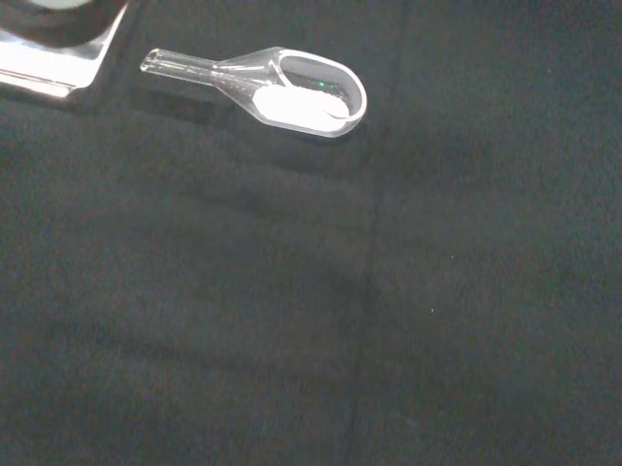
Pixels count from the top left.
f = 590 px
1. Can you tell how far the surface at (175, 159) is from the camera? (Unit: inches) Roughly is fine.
11 inches.
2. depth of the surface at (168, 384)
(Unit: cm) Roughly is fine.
23 centimeters.
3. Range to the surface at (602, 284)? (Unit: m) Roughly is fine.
0.27 meters.
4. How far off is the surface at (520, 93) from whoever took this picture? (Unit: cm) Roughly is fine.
32 centimeters.
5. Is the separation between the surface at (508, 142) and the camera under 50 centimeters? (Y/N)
Y.
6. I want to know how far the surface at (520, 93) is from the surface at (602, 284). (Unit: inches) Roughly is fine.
4 inches.
